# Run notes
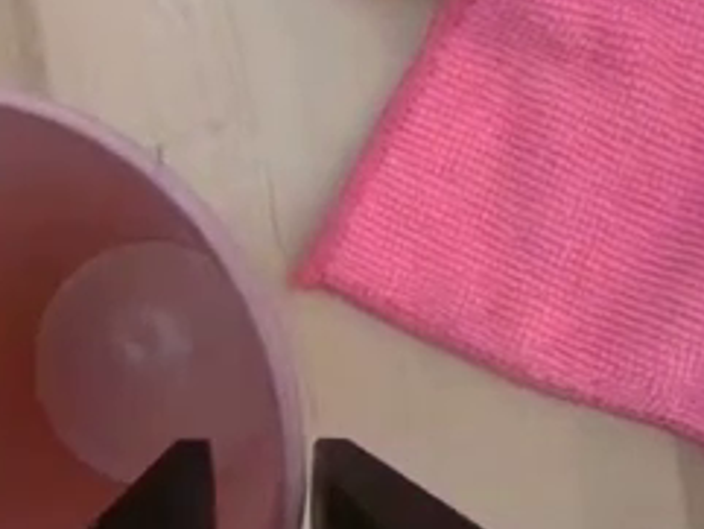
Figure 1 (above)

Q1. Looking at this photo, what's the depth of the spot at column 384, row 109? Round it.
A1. 0.20 metres

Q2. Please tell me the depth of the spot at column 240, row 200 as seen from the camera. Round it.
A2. 0.20 metres

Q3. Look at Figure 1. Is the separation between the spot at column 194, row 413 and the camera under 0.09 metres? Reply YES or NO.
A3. NO

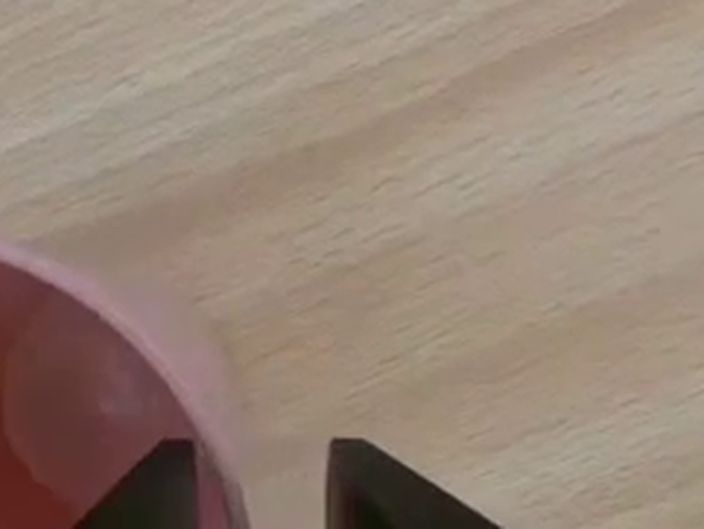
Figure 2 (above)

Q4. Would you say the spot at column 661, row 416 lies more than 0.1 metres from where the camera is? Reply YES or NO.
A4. YES

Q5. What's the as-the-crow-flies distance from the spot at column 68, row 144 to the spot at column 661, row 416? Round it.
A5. 0.14 metres

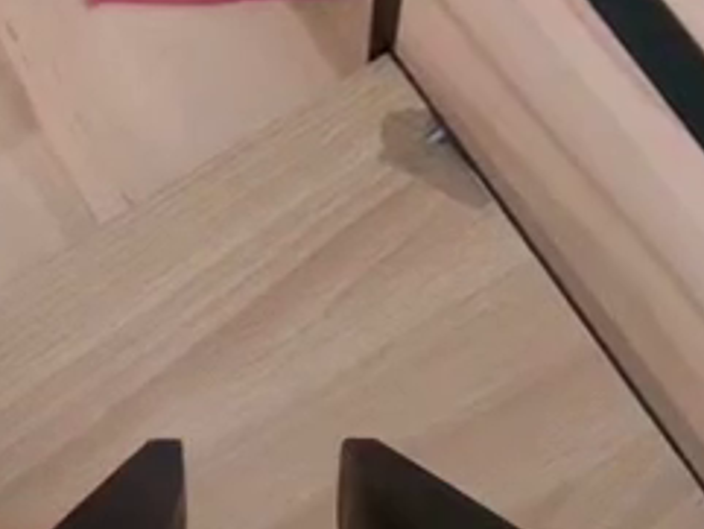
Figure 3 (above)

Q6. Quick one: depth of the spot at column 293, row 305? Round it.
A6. 0.32 metres

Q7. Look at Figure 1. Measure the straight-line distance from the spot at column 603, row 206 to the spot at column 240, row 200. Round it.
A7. 0.07 metres

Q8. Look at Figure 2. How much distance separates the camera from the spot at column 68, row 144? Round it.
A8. 0.21 metres

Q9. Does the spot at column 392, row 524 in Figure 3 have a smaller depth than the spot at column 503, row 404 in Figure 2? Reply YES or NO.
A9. YES

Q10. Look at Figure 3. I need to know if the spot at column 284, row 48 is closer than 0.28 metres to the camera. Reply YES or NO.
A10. NO

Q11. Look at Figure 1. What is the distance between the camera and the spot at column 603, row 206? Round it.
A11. 0.20 metres

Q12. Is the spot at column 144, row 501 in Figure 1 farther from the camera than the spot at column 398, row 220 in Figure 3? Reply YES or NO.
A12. NO

